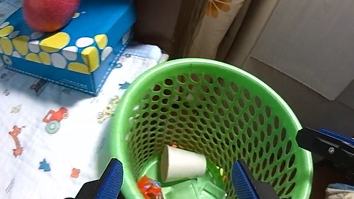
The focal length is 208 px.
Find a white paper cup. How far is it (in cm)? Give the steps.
Pixel: (183, 163)
Edges: (183, 149), (183, 180)
Span in pixels = 180 - 149 = 31 px
True span ≈ 6.2 cm
Depth = focal length × true span / span in pixels = 208 × 6.2 / 31 = 41.6 cm
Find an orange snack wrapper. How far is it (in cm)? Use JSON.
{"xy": [153, 195], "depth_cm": 35.9}
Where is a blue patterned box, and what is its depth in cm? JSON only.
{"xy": [68, 50], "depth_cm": 21.8}
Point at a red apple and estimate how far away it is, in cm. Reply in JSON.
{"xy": [52, 0], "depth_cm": 19.5}
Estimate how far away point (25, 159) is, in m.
0.209
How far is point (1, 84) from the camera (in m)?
0.265
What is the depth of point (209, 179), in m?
0.450
